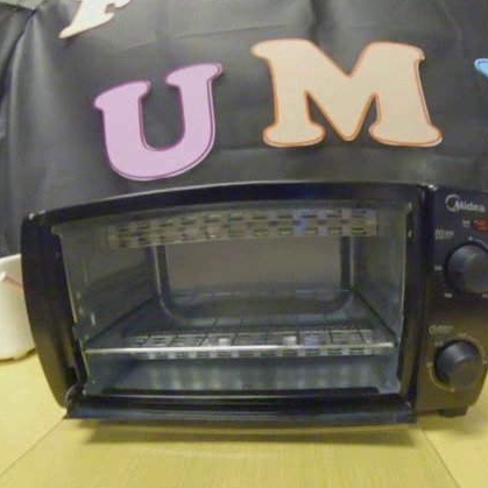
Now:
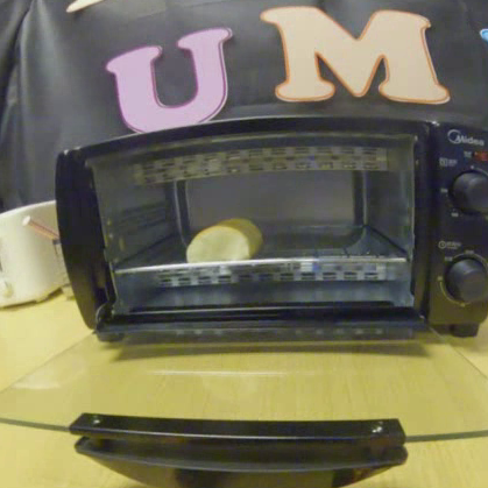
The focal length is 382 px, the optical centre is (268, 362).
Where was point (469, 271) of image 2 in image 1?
[461, 358]
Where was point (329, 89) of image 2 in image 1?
[318, 132]
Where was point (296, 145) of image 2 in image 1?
[280, 208]
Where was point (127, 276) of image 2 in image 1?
[99, 355]
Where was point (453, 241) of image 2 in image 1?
[445, 325]
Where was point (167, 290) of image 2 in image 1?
[143, 364]
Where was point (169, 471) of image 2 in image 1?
out of view
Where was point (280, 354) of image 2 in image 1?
[257, 443]
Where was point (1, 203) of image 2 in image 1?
out of view
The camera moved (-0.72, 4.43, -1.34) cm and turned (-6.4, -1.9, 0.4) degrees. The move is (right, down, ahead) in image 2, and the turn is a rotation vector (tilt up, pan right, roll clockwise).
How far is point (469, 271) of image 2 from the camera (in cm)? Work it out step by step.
Match in image 1: (461, 358)
Lens distortion: too large to triangulate
Estimated depth ≈ 25.1 cm
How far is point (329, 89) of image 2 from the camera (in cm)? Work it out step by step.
Match in image 1: (318, 132)
Lens distortion: too large to triangulate
Estimated depth ≈ 53.0 cm
